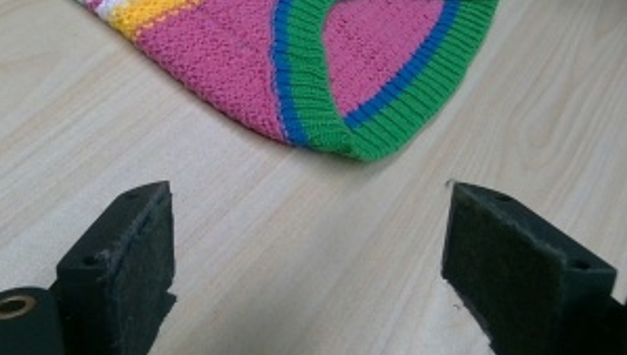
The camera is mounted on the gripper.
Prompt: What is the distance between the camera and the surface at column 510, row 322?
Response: around 8.1 cm

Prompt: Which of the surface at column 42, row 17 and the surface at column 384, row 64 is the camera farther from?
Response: the surface at column 384, row 64

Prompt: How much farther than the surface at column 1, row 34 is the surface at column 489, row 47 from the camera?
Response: around 7.4 cm

